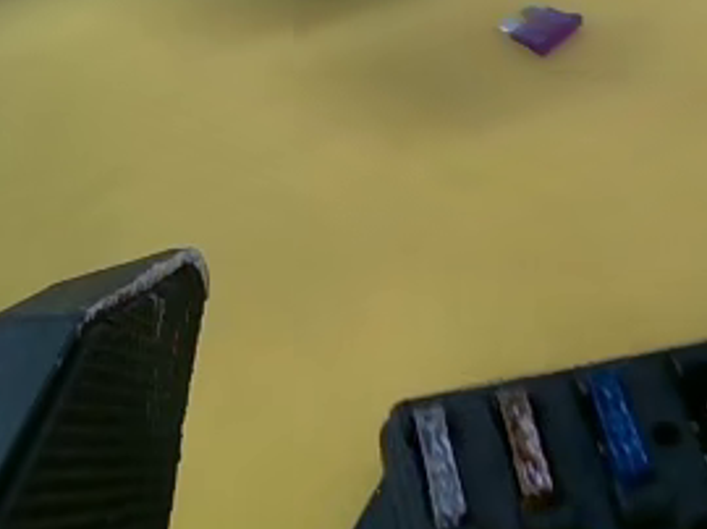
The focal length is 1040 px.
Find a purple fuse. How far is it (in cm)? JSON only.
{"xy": [540, 30], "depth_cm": 29.3}
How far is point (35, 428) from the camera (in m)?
0.07
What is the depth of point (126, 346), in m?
0.08
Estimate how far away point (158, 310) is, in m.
0.09
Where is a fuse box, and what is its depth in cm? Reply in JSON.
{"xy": [669, 485], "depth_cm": 16.3}
